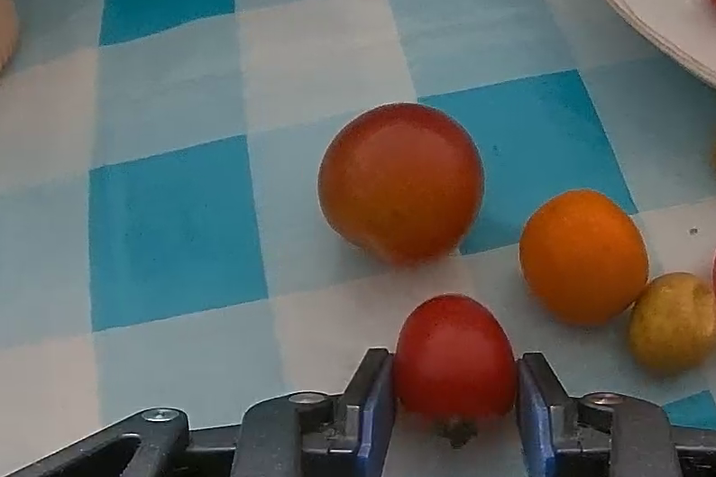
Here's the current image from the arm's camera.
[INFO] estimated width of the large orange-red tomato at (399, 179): 41 millimeters
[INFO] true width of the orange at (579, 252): 32 millimeters
